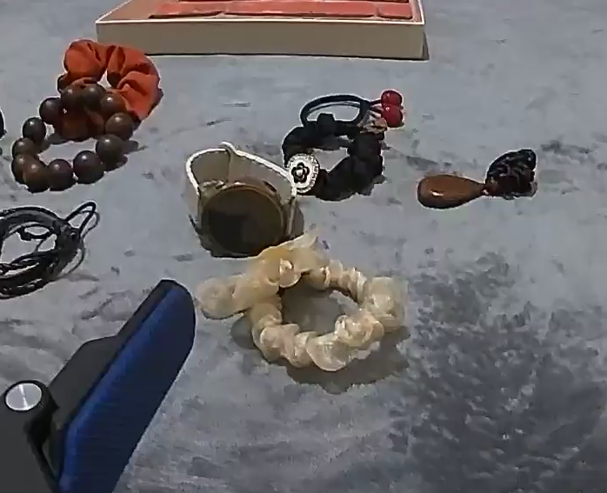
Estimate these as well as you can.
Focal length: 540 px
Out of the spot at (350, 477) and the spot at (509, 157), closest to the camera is the spot at (350, 477).
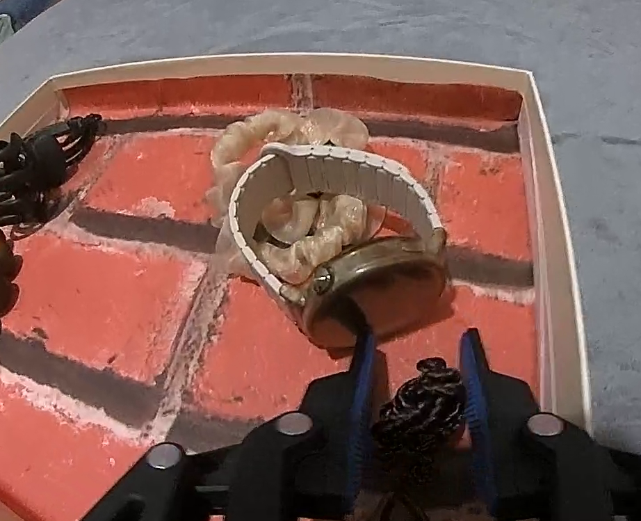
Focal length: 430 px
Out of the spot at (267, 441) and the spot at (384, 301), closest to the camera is the spot at (267, 441).
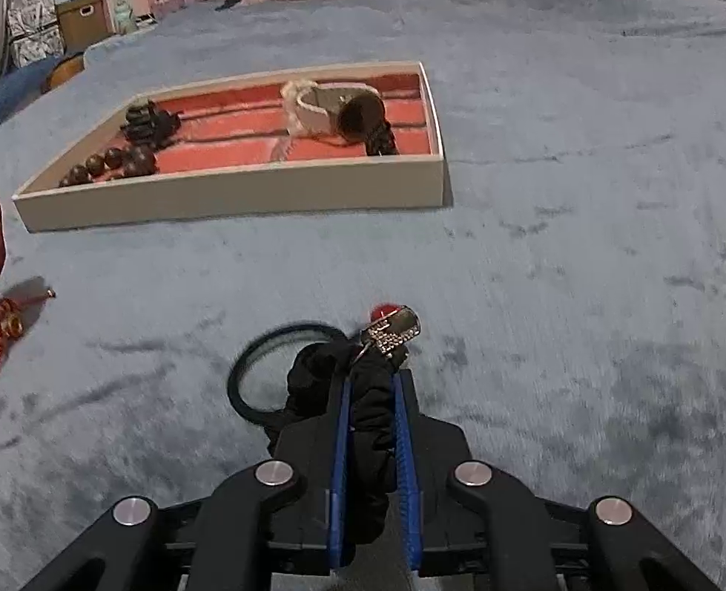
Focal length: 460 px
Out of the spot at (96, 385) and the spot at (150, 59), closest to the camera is the spot at (96, 385).
